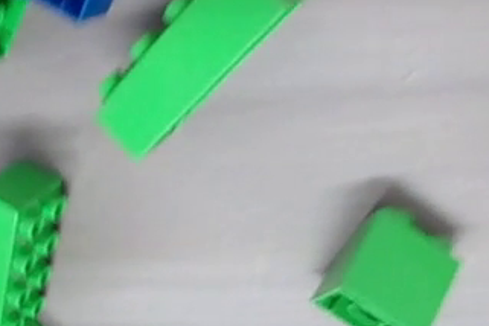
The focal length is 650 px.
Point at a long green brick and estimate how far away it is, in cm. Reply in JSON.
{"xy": [218, 23], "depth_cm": 15.8}
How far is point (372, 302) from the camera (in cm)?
17.7
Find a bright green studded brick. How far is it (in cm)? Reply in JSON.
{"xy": [387, 281], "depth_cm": 17.9}
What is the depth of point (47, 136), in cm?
22.4
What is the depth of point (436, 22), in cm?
17.1
